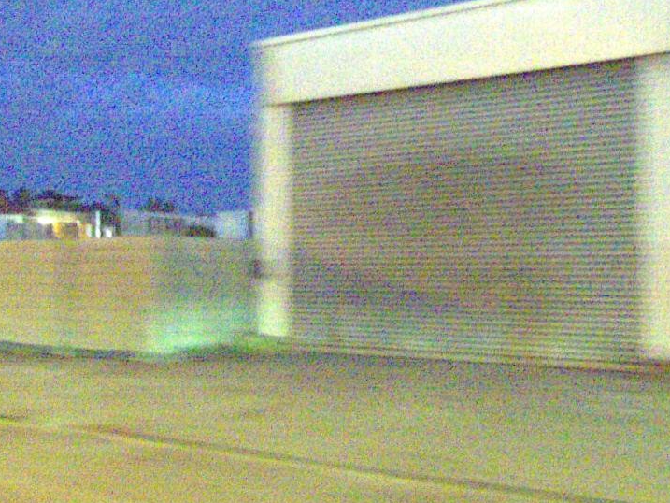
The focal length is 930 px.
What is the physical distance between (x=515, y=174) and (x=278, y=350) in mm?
5111

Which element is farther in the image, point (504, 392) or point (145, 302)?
point (145, 302)

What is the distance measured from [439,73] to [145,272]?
224 inches

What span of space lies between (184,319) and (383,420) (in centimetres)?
589

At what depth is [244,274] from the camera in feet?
56.0

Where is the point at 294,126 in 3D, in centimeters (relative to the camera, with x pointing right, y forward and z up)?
(-76, 1714, 220)

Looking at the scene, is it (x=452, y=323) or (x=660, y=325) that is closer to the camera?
(x=660, y=325)

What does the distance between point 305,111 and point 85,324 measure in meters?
5.42

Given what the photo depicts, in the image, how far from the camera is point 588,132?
48.3 ft

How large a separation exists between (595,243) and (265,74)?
6.46 metres

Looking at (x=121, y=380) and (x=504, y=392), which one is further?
(x=121, y=380)

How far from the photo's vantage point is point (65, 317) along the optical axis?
52.4 ft

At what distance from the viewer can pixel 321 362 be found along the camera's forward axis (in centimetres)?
1671

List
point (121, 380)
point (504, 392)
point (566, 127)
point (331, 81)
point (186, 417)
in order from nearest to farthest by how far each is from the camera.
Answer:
point (186, 417), point (504, 392), point (121, 380), point (566, 127), point (331, 81)

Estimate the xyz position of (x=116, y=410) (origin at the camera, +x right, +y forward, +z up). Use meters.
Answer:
(-2.64, 11.07, -1.89)

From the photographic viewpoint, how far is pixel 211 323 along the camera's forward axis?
636 inches

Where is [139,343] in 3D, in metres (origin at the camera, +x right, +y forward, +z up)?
(-3.20, 15.05, -1.48)

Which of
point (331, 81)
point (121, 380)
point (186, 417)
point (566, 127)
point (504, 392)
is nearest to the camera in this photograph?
point (186, 417)

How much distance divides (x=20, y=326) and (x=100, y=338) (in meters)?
2.07

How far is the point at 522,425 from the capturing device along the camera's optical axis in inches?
398

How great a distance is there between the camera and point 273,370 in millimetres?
15317

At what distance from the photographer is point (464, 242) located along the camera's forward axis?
1548 centimetres

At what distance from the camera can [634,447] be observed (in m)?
9.08
